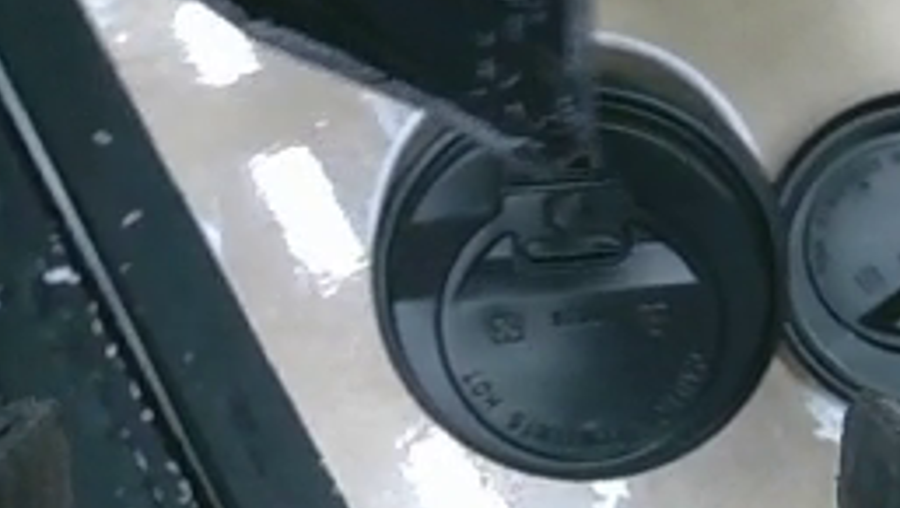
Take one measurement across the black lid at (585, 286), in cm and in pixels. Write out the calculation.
True size ≈ 8.5 cm
Endpoints: (383, 336), (774, 240)
Size in pixels = √((774 − 383)² + (336 − 240)²) = 403 px
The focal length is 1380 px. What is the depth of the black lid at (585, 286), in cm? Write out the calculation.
Depth = focal length × true size ÷ size in pixels = 1380 × 8.5 ÷ 403 = 29.1 cm
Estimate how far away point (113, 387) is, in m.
0.431
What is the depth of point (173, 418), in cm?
43.2
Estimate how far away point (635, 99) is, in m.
0.285
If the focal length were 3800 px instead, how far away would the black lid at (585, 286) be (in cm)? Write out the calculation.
Depth = focal length × true size ÷ size in pixels = 3800 × 8.5 ÷ 403 = 80.1 cm
